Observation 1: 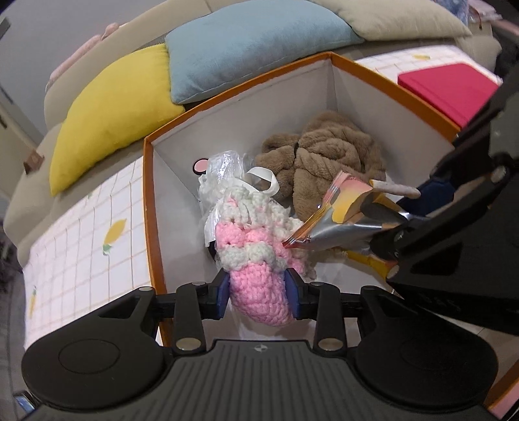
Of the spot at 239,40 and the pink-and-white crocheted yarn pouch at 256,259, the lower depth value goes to the pink-and-white crocheted yarn pouch at 256,259.
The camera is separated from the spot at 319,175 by 213 mm.
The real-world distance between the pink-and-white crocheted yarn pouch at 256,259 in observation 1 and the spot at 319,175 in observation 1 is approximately 114 mm.
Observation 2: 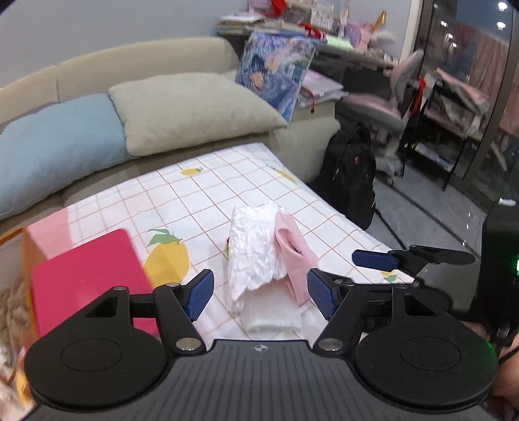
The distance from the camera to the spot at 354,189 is 863 mm.
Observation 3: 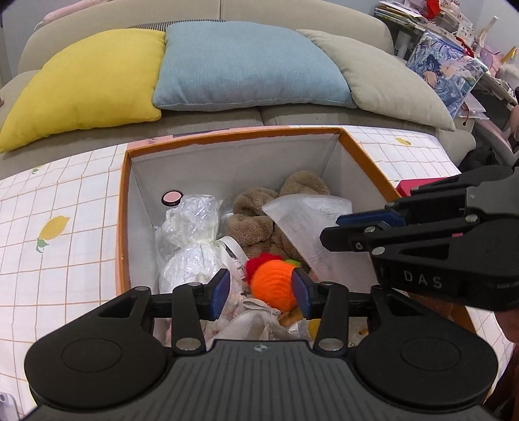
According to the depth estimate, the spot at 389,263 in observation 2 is 213 mm from the camera.
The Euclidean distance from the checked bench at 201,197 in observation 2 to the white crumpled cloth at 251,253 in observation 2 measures 207 mm.
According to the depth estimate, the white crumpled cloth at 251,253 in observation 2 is 284 mm from the camera.
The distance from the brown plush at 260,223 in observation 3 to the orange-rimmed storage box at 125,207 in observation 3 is 119 mm.
